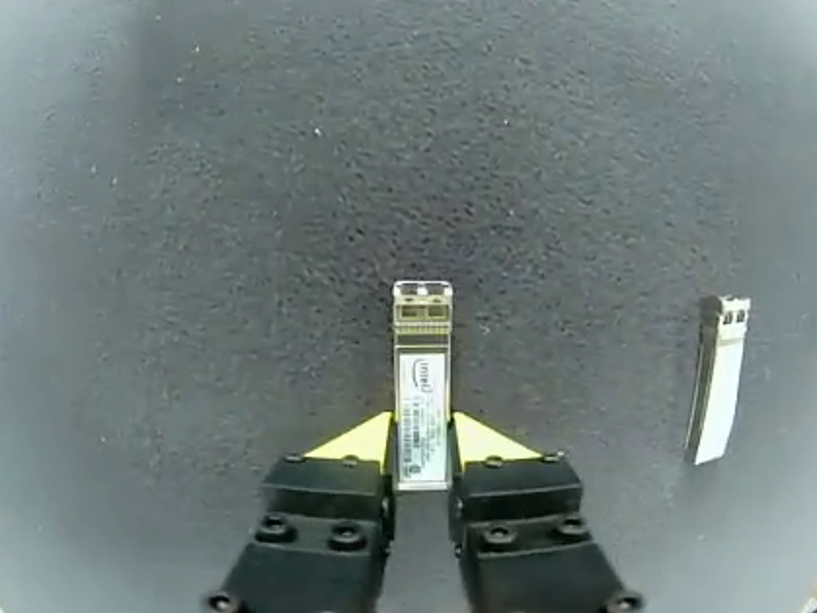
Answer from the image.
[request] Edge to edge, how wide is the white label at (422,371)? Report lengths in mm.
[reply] 13
